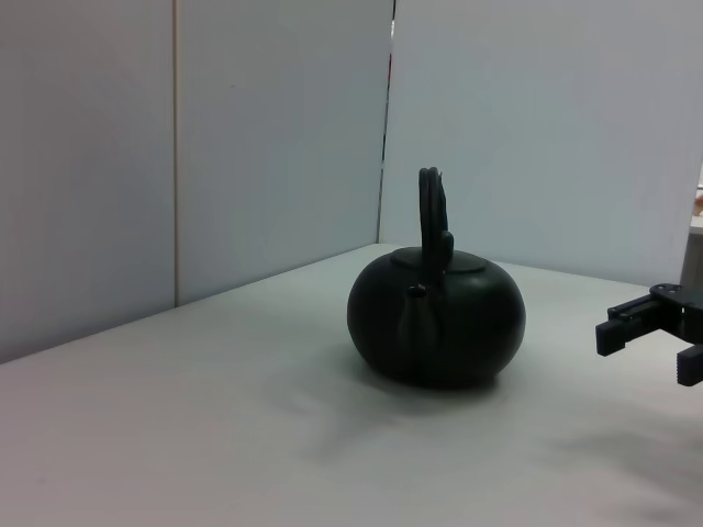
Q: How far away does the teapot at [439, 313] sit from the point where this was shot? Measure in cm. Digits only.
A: 45
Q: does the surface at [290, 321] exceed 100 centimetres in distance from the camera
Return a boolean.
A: False
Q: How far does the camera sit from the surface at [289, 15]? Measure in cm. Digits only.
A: 71
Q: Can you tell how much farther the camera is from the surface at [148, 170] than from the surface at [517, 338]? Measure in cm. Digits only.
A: 10
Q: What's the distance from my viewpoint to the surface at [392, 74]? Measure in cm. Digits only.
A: 92
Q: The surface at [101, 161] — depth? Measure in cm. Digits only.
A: 54
